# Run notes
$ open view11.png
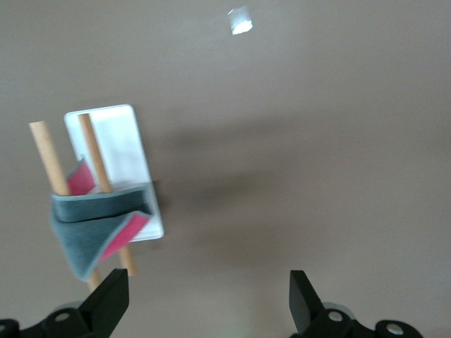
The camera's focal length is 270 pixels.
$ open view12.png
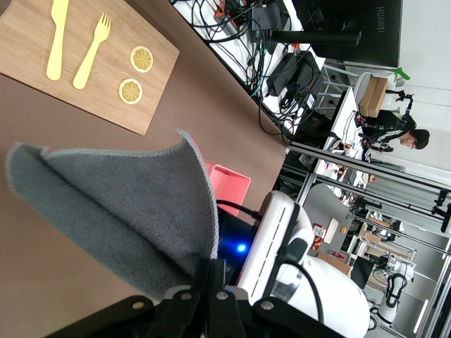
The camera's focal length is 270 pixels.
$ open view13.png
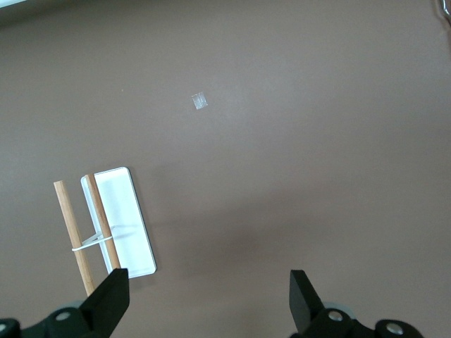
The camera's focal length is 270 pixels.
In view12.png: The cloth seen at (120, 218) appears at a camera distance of 19.6 centimeters.
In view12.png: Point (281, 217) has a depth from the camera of 26.7 centimeters.
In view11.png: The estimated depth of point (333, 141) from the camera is 45.2 centimeters.
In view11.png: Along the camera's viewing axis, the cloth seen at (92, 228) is 34.0 centimeters out.
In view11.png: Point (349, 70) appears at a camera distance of 41.6 centimeters.
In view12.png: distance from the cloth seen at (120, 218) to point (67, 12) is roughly 50.5 centimeters
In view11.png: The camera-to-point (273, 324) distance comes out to 57.9 centimeters.
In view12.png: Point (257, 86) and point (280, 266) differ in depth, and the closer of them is point (280, 266).
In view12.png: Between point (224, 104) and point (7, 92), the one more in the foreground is point (7, 92).
